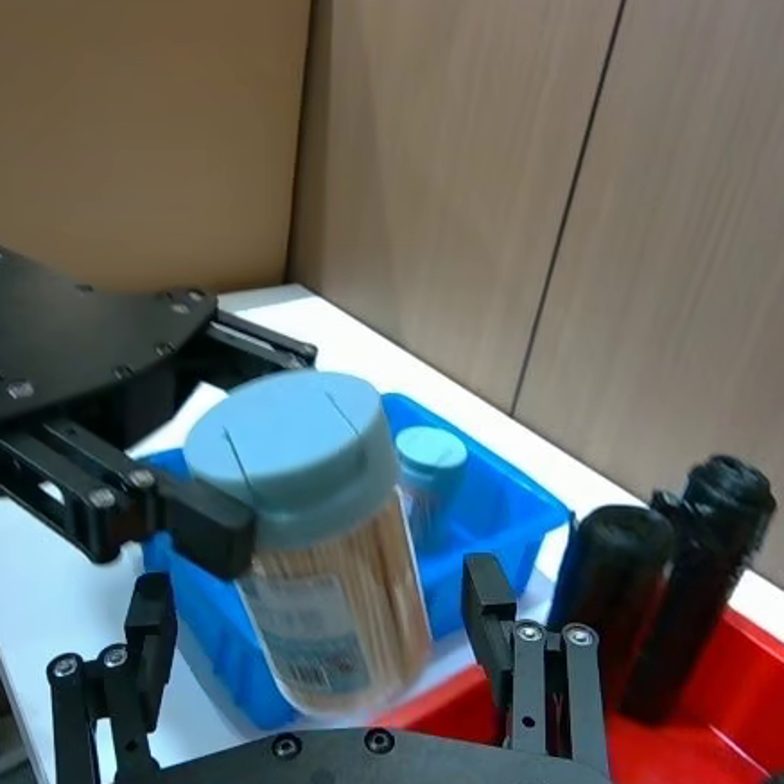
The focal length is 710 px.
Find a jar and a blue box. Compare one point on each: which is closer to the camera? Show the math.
Jar: at (295, 444), depth ≈ 15.7 cm
Blue box: at (503, 513), depth ≈ 49.5 cm
Compare the depths: 15.7 < 49.5
Closer to the camera: jar
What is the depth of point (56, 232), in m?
0.757
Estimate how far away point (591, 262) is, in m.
0.602
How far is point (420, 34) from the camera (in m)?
0.700
